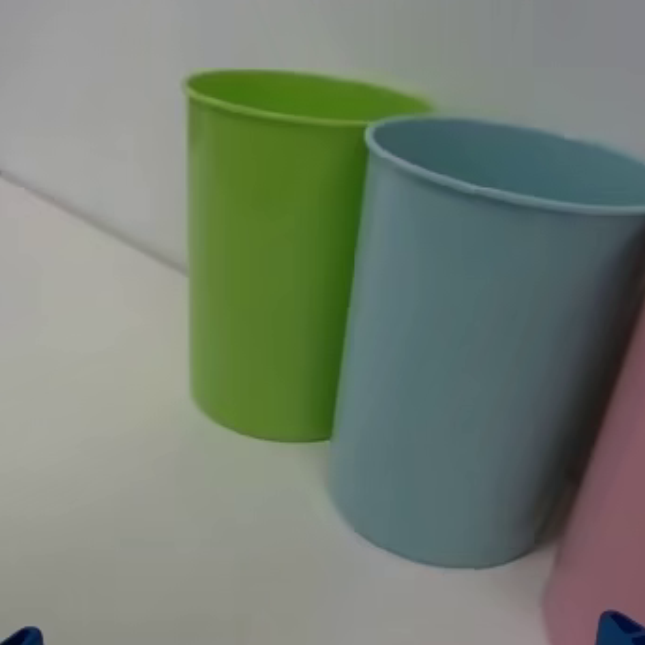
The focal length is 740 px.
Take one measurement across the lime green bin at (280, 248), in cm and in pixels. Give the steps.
Actual size: about 26.8 cm
Opposite edges: (240, 433), (312, 75)
Size in the image = sqrt((312 - 240)^2 + (433 - 75)^2) = 365 px
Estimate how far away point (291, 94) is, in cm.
54.0
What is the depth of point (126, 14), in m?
0.68
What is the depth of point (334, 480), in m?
0.47
